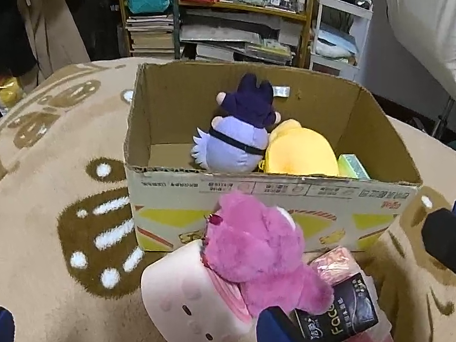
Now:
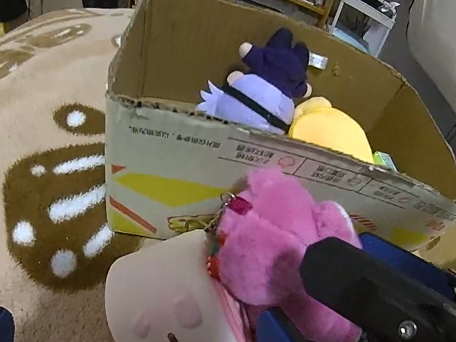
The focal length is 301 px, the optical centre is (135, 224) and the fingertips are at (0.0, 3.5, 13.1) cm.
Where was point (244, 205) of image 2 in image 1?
[218, 219]
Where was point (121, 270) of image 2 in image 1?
[149, 274]
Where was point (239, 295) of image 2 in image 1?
[224, 276]
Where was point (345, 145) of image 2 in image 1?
[310, 157]
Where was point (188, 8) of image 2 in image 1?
[174, 73]
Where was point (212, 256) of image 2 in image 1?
[202, 253]
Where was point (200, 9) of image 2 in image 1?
[183, 72]
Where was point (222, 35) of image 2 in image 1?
[204, 87]
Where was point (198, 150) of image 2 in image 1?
[185, 190]
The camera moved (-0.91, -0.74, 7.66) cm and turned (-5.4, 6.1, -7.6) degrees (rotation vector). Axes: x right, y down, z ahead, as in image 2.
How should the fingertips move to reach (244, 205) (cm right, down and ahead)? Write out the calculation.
In image 1: (218, 219)
Lens distortion: small
Without the rotation = (218, 219) rotated by (5.4, -6.1, 7.6) degrees = (187, 200)
Disparity in x = 187 - 244 = -57 px
Pixels from centre = 187 - 135 = 52 px
Depth = (focal length * move right - pixels from centre * move ahead) / disparity = (301 * (-0.91) - 52 * 7.66) / (-57) = (-273.91 - 398.32) / (-57) = -672.23 / (-57) = 11.8 cm
Right of the camera: about 4.5 cm
Down from the camera: about -0.8 cm
From the fingertips = (right, down, depth) - fingertips = (4.5, -0.8, 11.8) - (0.0, 3.5, 13.1) = (4.5, -4.3, -1.3) cm
Would the fingertips close on that exact spot? no
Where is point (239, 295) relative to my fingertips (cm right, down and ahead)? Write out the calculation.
In image 1: (224, 276)
Lens distortion: small
Without the rotation = (224, 276) rotated by (5.4, -6.1, 7.6) degrees = (184, 255)
Disparity in x = 184 - 239 = -55 px
Pixels from centre = 184 - 135 = 49 px
Depth = (focal length * move right - pixels from centre * move ahead) / disparity = (301 * (-0.91) - 49 * 7.66) / (-55) = (-273.91 - 375.34) / (-55) = -649.25 / (-55) = 11.8 cm
Right of the camera: about 4.3 cm
Down from the camera: about 3.0 cm
From the fingertips = (right, down, depth) - fingertips = (4.3, 3.0, 11.8) - (0.0, 3.5, 13.1) = (4.3, -0.5, -1.3) cm
Would the fingertips close on that exact spot? maybe
